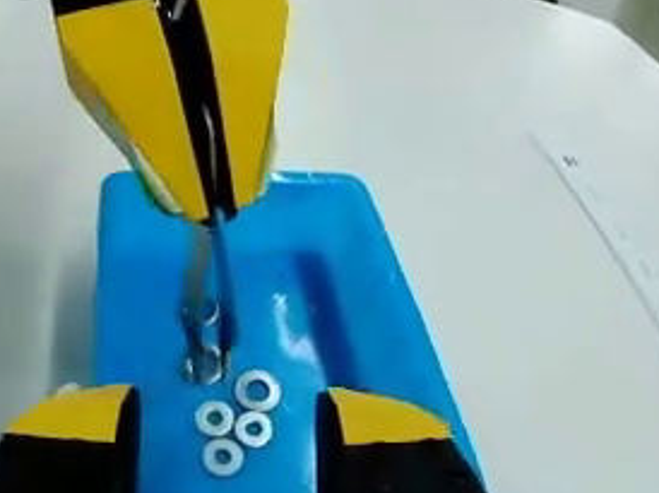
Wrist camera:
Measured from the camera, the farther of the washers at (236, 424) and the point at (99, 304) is the washers at (236, 424).
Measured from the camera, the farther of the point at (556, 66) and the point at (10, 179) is the point at (556, 66).
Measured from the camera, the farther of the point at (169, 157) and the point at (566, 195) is the point at (566, 195).
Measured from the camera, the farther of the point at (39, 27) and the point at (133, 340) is the point at (39, 27).
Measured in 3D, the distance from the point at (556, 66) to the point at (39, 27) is 61.0 centimeters.
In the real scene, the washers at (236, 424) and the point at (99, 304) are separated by 7.5 centimeters, point to point.
